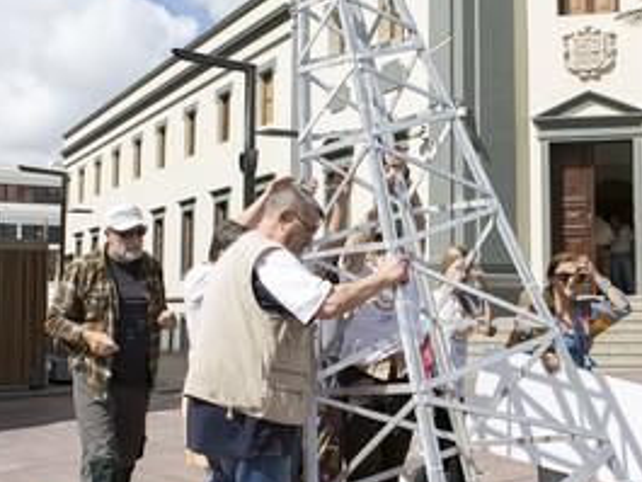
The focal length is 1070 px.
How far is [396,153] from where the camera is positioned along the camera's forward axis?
4.65 m

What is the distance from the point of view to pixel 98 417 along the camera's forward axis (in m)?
5.21

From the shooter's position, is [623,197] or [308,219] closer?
[308,219]

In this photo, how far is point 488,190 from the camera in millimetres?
4670

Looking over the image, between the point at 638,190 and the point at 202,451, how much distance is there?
16153 millimetres

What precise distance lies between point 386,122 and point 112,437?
6.48 feet

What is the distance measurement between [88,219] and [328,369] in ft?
146

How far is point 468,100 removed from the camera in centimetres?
1885

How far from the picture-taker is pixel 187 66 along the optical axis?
3453 cm

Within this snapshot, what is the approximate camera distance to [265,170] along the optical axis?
2956 centimetres

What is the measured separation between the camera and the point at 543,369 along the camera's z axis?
514cm

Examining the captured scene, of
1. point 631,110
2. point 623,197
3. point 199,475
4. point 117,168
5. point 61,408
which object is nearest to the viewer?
point 199,475

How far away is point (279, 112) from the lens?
28481 millimetres

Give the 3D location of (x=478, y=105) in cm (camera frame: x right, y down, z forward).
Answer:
(282, -243, 1890)

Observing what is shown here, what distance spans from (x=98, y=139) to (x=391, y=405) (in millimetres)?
42287

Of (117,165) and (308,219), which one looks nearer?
(308,219)

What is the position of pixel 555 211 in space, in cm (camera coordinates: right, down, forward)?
(430, -53, 1924)

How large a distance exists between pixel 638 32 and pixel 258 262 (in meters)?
16.6

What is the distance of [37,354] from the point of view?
61.7 ft

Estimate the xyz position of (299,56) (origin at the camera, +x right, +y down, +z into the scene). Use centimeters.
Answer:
(-11, -91, 529)

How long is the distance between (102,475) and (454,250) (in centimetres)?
214

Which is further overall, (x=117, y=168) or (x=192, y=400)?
(x=117, y=168)

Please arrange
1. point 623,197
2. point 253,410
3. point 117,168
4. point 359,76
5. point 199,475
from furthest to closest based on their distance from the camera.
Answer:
point 117,168 > point 623,197 > point 199,475 > point 359,76 > point 253,410
